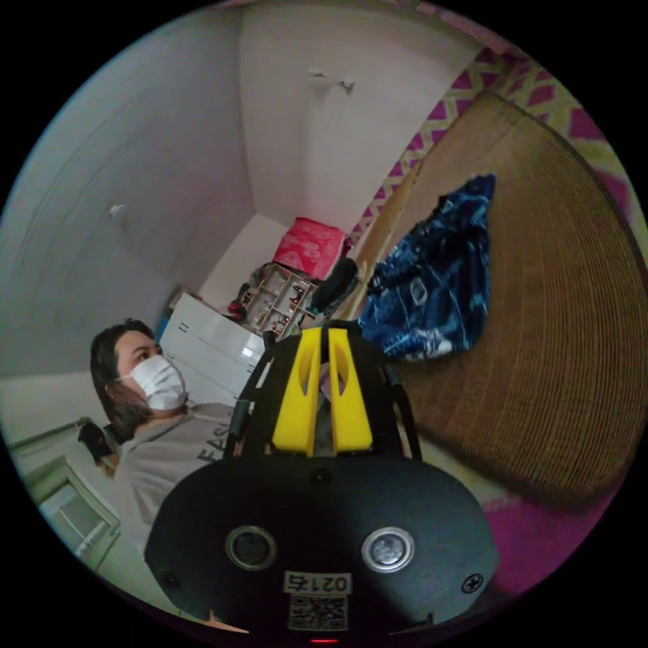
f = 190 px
In terms of depth, which comes first from the camera: the spot at pixel (201, 271) or the spot at pixel (185, 324)? the spot at pixel (185, 324)
What's the camera depth reading for the spot at pixel (306, 229)? approx. 3.35 m
is the cluttered shelf at (276, 303) closer than 2 m to the camera
Write 1 for yes and 0 for no. 0
Kindly provide the distance between the spot at pixel (185, 324) and the cluttered shelf at (276, 303). approx. 1.68 m
Are the camera and the spot at pixel (289, 237) separated by more than 8.3 m? Write 1 for yes and 0 for no. 0
What is the distance between the spot at pixel (378, 196) and the spot at pixel (201, 271), measured point to point? approx. 3.50 m
